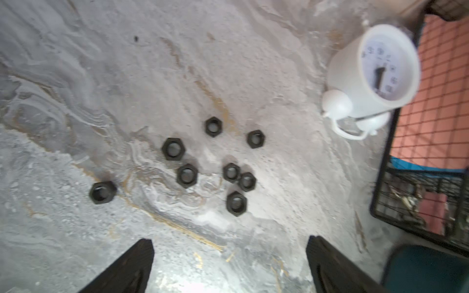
the nut located at 173,149 horizontal side vs hand	Left
the nut located at 173,149 forward offset from fingertips along the approach axis	8.3 cm
Own-frame vertical fingertip shift toward the nut located at 173,149	Up
